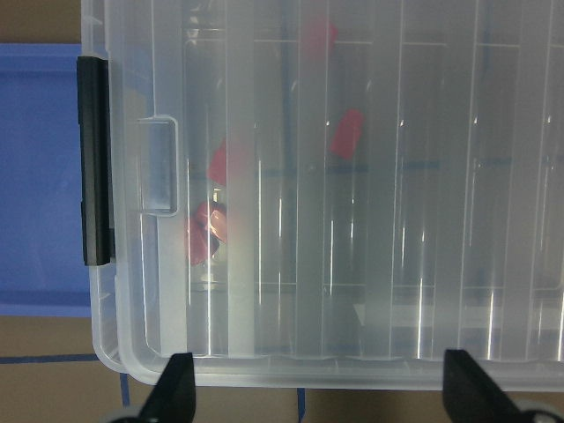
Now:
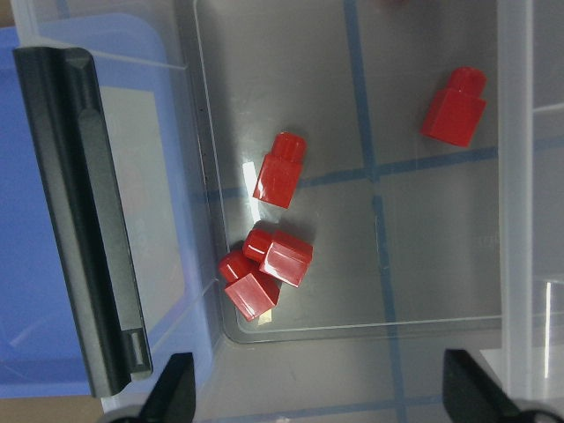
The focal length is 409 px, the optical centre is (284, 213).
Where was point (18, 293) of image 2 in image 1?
[18, 233]
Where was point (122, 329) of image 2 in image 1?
[110, 227]
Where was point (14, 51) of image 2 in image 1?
[78, 58]
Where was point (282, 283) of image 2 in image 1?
[218, 241]
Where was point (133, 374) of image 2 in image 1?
[111, 258]
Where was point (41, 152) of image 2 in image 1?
[83, 113]
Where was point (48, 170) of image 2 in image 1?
[85, 123]
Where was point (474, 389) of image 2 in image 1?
on the gripper
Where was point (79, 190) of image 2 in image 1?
[100, 137]
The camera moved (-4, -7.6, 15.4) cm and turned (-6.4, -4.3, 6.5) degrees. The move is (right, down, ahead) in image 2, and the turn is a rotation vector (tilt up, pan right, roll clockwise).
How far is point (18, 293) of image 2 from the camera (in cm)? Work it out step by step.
In image 1: (18, 233)
Lens distortion: small
Without the rotation = (18, 233) rotated by (6.4, 4.3, -6.5) degrees = (62, 214)
Disparity in y = 214 - 293 = -79 px
Pixels from centre = 214 - 213 = 1 px
Depth = (focal length · move down - pixels from centre · move ahead) / disparity = (409 · (-7.6) - 1 · 15.4) / (-79) = (-3108.4 - 15.4) / (-79) = -3123.8 / (-79) = 39.5 cm
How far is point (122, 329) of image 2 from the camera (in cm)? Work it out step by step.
In image 1: (110, 227)
Lens distortion: small
Without the rotation = (110, 227) rotated by (6.4, 4.3, -6.5) degrees = (145, 199)
Disparity in y = 199 - 329 = -130 px
Pixels from centre = 199 - 213 = -14 px
Depth = (focal length · move down - pixels from centre · move ahead) / disparity = (409 · (-7.6) - (-14) · 15.4) / (-130) = (-3108.4 - (-215.6)) / (-130) = -2892.8 / (-130) = 22.3 cm
